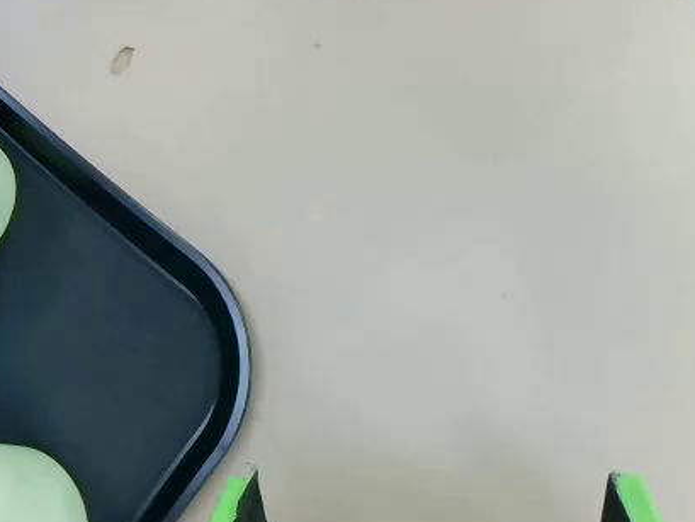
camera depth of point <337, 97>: 0.249 meters
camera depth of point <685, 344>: 0.229 meters
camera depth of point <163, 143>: 0.247 meters
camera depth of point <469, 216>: 0.238 meters
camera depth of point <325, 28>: 0.256 meters
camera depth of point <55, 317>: 0.223 meters
